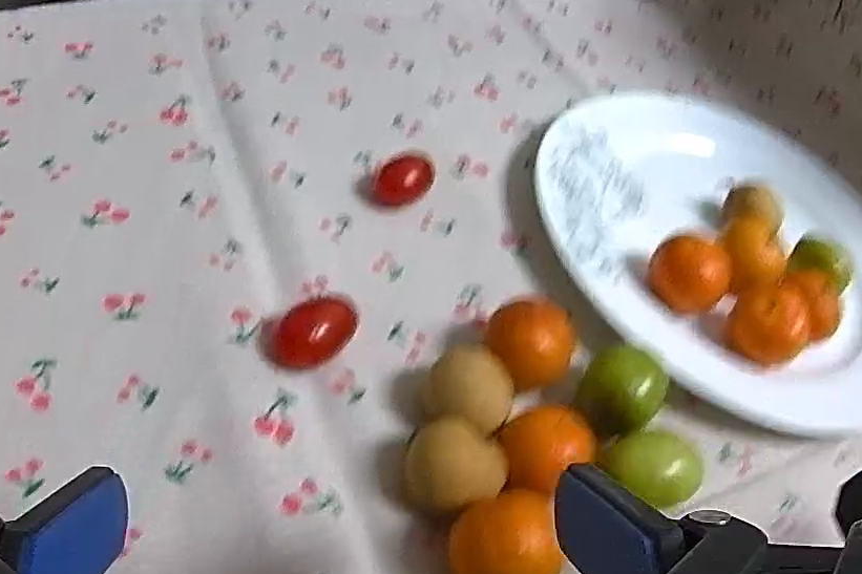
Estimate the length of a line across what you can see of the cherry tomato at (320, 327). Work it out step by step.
Physical span ≈ 3.1 cm
Edges: (269, 354), (356, 310)
Apparent span = √((356 - 269)² + (354 - 310)²) = 97 px
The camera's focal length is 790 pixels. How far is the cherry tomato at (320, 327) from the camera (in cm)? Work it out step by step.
Depth = focal length × physical span / apparent span = 790 × 3.1 / 97 = 25.2 cm
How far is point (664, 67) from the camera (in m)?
0.43
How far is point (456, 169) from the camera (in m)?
0.34
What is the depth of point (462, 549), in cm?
19.9
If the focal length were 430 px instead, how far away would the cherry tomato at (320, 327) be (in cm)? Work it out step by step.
Depth = focal length × physical span / apparent span = 430 × 3.1 / 97 = 13.7 cm
